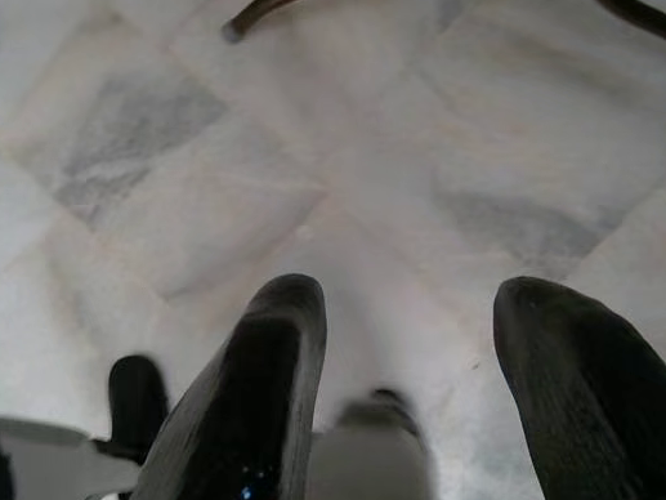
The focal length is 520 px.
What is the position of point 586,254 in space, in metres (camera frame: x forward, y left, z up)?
(0.623, -0.306, -0.006)

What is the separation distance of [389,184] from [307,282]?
569mm

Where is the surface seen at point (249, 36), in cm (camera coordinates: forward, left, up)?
(70.8, 11.3, 28.9)

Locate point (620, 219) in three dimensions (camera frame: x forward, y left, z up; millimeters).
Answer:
(627, -349, 37)

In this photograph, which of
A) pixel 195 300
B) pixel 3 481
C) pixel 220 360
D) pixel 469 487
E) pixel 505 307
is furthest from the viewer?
pixel 195 300

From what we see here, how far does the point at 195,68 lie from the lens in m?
0.71

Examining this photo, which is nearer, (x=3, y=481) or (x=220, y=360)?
(x=220, y=360)

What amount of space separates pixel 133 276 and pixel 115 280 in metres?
0.03

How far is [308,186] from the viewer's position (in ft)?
2.18

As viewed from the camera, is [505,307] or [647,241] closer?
[505,307]

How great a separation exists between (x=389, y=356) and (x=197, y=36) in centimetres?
50.0

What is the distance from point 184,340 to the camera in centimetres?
65.1

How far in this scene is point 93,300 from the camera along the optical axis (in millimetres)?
670

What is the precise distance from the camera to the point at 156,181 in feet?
2.26

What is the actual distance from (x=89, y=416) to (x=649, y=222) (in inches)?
28.85

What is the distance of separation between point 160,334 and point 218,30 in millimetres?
416

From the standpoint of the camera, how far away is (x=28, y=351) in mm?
668

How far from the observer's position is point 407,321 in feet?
2.04

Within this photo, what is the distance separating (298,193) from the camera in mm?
665

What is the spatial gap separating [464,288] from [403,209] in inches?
4.78

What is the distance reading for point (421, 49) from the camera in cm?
68.1

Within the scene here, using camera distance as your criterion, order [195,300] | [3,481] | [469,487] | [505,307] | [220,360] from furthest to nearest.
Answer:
[195,300]
[469,487]
[3,481]
[505,307]
[220,360]
